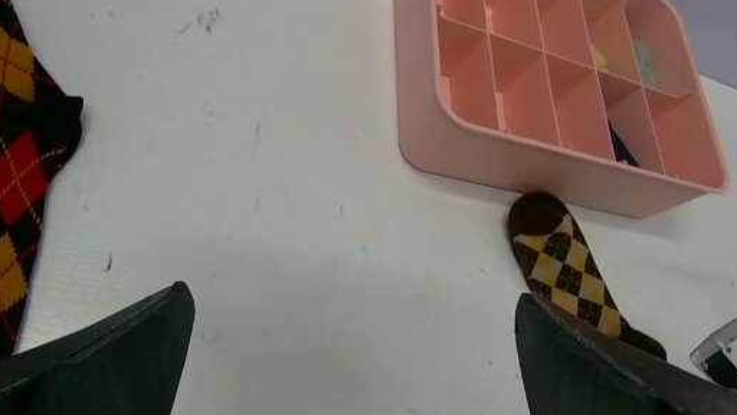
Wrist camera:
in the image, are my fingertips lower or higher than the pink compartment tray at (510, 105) lower
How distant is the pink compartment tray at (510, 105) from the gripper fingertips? approx. 16.6 in
